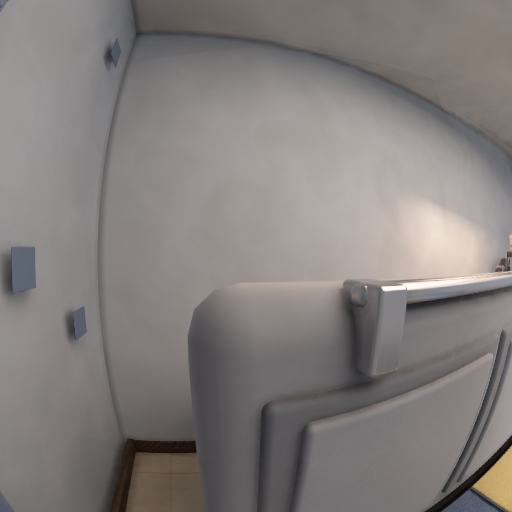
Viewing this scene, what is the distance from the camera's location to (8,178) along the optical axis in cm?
41.6

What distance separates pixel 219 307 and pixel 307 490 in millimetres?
368

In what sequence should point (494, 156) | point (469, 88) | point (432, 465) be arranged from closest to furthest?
point (432, 465)
point (469, 88)
point (494, 156)

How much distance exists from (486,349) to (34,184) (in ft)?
4.305

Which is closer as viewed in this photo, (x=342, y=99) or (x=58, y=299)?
(x=58, y=299)

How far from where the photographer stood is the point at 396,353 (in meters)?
0.335

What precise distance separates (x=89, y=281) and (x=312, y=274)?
1.139m

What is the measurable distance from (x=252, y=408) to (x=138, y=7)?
1.833 metres

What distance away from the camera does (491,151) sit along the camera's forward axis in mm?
1975

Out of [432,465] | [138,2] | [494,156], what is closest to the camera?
[432,465]

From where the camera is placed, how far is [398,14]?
87.0cm

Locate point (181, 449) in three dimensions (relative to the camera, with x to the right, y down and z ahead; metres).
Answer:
(-0.448, 1.165, 1.234)

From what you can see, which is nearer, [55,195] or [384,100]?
[55,195]

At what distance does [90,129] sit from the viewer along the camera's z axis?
882mm

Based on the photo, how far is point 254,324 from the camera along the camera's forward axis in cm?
34.0

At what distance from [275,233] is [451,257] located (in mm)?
1550

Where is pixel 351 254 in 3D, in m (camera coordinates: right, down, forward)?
(0.562, -0.009, 1.474)

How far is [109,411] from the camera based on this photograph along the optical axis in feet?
3.542

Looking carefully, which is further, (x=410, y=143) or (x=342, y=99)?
(x=410, y=143)

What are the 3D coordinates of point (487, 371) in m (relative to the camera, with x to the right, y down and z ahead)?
(0.606, 0.302, 0.447)

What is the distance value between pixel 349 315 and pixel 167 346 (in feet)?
3.636

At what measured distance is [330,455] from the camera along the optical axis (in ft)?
1.075

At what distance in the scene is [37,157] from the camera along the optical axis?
0.534 meters
